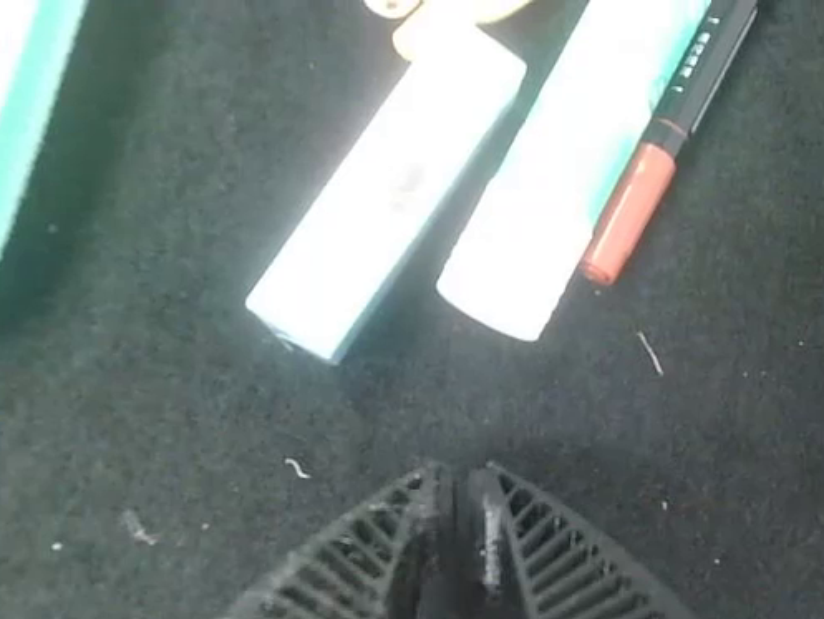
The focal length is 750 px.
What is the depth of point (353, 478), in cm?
13.7
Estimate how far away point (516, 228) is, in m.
0.130
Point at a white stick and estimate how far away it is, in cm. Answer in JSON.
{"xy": [388, 193], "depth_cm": 12.6}
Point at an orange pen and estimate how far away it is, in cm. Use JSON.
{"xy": [670, 141], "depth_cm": 14.4}
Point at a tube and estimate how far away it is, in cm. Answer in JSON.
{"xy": [554, 175], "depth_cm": 13.1}
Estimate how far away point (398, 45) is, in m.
0.141
